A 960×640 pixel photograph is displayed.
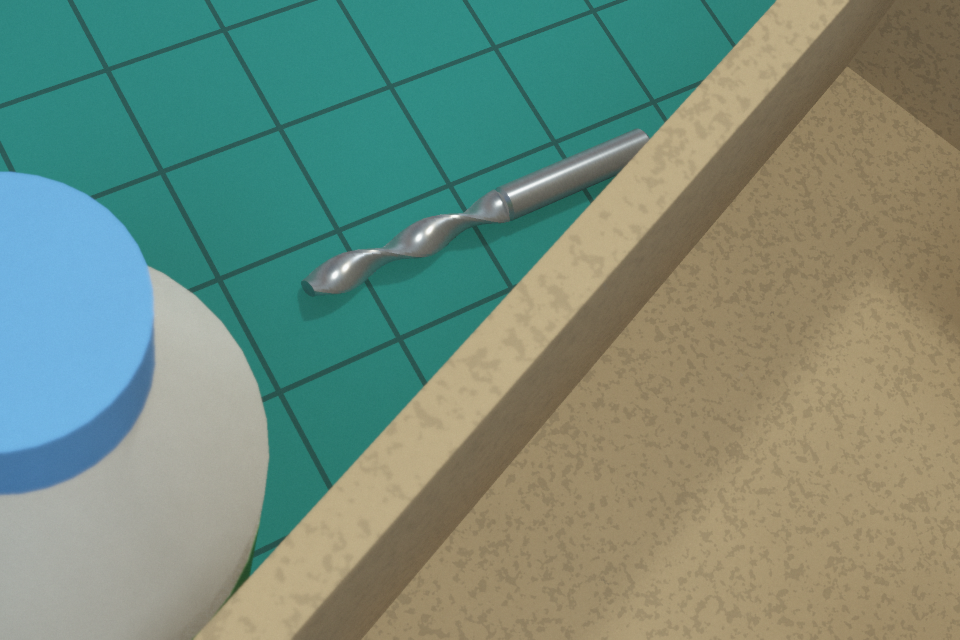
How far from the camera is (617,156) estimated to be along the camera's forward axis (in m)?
0.319

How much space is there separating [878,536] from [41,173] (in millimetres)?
188

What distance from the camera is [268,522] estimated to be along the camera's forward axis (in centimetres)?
27.8

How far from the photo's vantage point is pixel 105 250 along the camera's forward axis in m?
0.145

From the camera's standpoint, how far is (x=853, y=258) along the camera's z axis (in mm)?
325

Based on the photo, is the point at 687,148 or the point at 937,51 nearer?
the point at 687,148

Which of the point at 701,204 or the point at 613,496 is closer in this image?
the point at 701,204

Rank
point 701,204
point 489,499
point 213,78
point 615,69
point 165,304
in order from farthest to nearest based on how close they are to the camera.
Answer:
point 615,69
point 213,78
point 489,499
point 701,204
point 165,304

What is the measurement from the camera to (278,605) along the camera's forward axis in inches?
5.98

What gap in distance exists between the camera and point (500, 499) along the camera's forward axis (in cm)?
28.6

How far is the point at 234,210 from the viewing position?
30.4cm

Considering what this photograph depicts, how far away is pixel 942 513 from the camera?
30.3 centimetres

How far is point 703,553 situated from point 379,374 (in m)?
0.074

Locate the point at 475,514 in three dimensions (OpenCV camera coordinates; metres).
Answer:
(-0.001, 0.038, 0.283)

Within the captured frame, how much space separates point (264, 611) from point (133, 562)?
20mm

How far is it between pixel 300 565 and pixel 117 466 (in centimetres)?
2.2

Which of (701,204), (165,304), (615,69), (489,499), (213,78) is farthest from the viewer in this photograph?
(615,69)

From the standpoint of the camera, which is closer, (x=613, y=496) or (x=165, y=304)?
(x=165, y=304)

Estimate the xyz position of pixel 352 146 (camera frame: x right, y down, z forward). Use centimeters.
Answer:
(-2.8, -3.8, 31.6)

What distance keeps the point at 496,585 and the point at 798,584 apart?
0.062m

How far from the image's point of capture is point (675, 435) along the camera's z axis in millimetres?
299

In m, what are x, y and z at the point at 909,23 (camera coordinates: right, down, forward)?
(0.097, -0.067, 0.326)

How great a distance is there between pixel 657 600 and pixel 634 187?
0.125 meters
